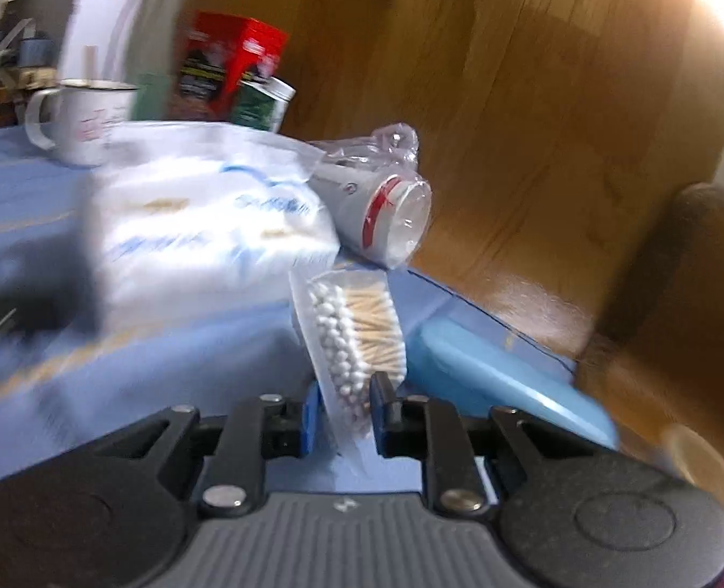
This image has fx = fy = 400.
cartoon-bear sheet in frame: no
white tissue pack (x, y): (202,242)
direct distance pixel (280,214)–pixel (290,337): 77 mm
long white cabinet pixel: no long white cabinet visible
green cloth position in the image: not in this picture
